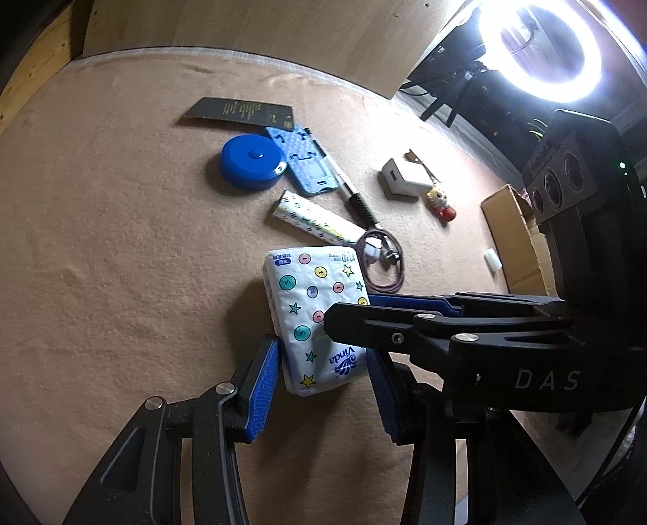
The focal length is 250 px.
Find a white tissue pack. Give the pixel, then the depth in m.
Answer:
(311, 319), 0.118 m

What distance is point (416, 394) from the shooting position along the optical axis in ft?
0.24

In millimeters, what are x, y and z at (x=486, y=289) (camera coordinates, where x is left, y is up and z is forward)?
(-203, -18, 264)

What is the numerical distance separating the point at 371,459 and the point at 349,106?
14.74 inches

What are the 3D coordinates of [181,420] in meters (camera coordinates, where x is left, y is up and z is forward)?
(0.046, -0.047, 0.060)

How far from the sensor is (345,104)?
0.27m

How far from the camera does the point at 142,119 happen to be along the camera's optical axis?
13.7 centimetres

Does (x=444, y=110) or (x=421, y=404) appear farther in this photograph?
(x=444, y=110)

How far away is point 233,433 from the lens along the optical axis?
0.06 meters

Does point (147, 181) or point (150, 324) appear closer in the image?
point (150, 324)

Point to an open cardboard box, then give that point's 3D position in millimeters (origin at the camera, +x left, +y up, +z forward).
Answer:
(514, 238), at (-283, 54, 290)

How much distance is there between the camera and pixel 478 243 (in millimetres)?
293

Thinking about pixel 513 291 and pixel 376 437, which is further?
pixel 513 291

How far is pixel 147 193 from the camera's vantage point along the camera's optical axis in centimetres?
12.6

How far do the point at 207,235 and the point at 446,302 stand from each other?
144 mm

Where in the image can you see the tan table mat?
(121, 242)

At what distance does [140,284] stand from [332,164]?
175 millimetres

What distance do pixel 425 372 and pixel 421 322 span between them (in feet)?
0.40

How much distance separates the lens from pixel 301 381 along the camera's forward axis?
10.9cm

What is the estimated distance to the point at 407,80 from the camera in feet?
1.32
